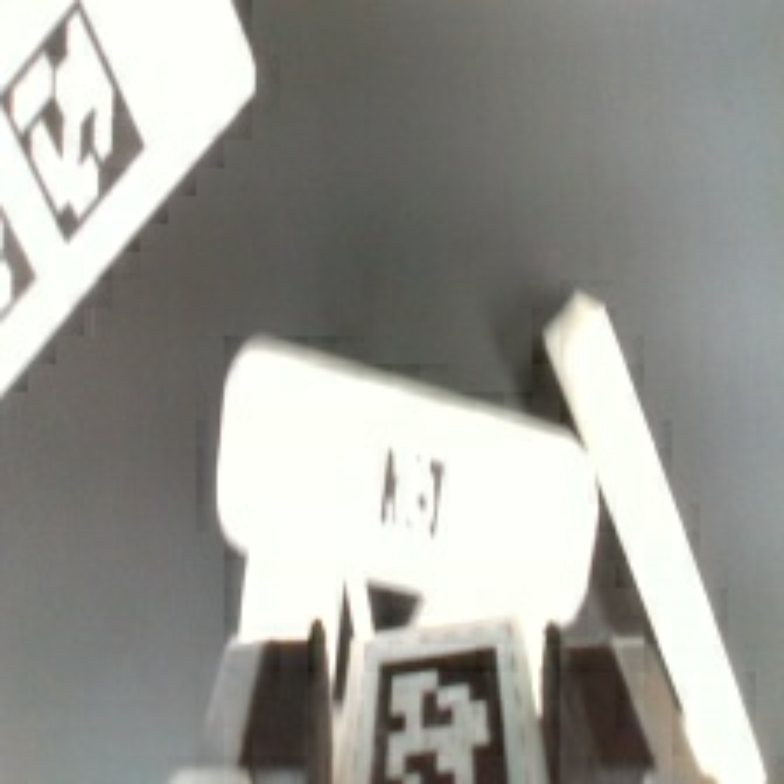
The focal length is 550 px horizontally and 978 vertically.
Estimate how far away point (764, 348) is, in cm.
28.2
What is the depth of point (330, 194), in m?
0.255
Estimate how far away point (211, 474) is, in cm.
26.7
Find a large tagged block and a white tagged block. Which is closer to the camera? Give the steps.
Large tagged block: at (362, 502), depth ≈ 17.9 cm
White tagged block: at (106, 103), depth ≈ 24.3 cm
Depths: 17.9 < 24.3
Answer: large tagged block
